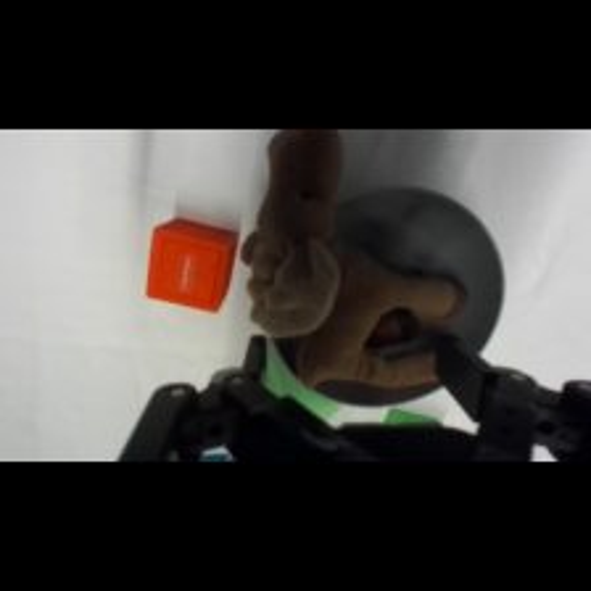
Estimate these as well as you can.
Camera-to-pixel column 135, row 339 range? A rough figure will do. About 12 in
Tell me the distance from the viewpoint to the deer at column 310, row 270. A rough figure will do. About 7 in
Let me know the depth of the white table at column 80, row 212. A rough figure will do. About 10 in
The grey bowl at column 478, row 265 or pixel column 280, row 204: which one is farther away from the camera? The grey bowl at column 478, row 265
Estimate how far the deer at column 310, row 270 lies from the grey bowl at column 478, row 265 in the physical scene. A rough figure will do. About 6 in
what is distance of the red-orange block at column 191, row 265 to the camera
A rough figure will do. About 9 in
